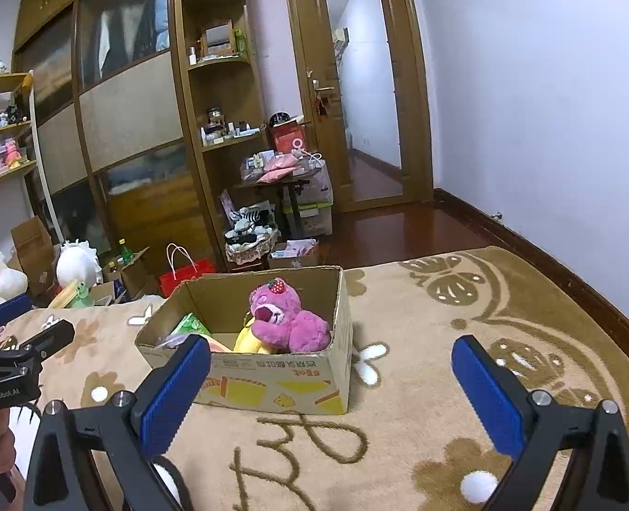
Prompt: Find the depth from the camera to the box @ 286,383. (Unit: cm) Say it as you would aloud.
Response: Twenty-six centimetres

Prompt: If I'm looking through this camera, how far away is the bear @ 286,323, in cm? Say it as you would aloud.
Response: Twenty-eight centimetres

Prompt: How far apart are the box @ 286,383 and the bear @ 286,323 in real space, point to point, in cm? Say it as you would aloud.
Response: Six centimetres

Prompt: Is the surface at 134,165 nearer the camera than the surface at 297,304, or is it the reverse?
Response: The surface at 297,304

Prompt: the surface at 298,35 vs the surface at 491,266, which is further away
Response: The surface at 298,35

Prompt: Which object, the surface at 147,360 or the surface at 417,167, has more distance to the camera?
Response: The surface at 417,167

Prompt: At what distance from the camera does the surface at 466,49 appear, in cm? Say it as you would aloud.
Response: One hundred eighteen centimetres

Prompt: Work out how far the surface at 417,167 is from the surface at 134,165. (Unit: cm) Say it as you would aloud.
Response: One hundred ninety-three centimetres

